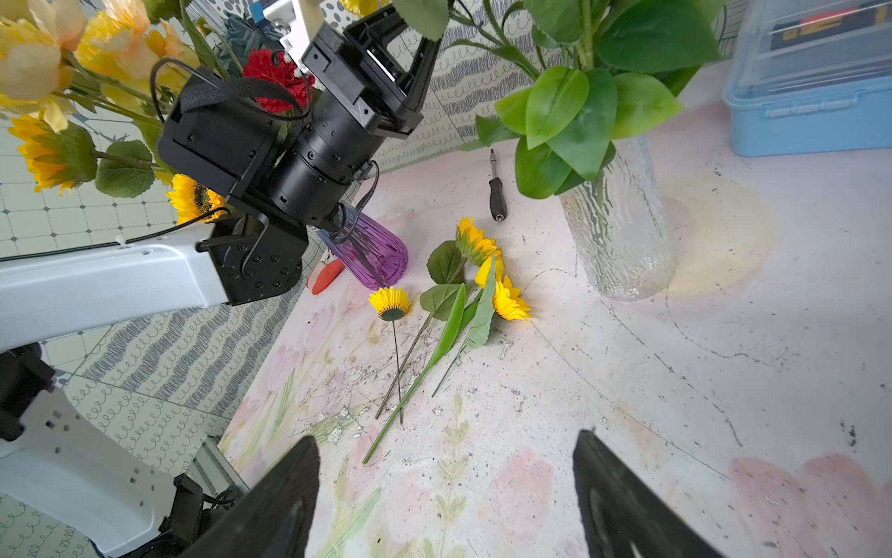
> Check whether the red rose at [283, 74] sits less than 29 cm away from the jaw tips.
Nope.
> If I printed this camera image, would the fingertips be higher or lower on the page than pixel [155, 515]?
Higher.
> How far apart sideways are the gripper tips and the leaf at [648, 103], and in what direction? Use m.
0.114 m right.
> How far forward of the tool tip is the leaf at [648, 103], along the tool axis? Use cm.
About 13.3 cm.
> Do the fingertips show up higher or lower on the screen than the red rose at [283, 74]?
Lower.
